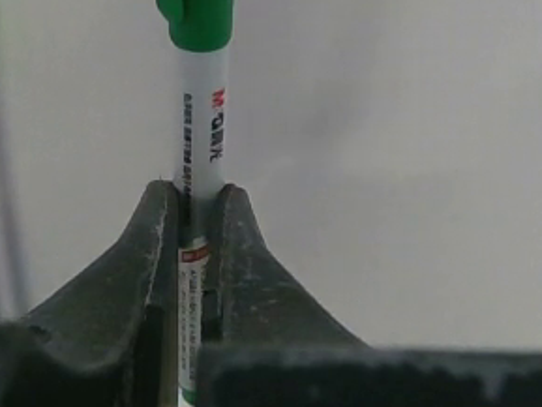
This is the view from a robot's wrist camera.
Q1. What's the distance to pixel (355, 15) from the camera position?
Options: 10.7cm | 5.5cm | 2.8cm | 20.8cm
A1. 20.8cm

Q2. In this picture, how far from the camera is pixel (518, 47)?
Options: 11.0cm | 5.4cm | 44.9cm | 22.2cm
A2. 22.2cm

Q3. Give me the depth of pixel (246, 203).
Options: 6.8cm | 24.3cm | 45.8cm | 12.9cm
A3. 12.9cm

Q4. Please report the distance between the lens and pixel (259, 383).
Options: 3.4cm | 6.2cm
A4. 3.4cm

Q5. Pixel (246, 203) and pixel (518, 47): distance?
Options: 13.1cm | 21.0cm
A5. 13.1cm

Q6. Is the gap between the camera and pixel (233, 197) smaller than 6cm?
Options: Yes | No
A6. No

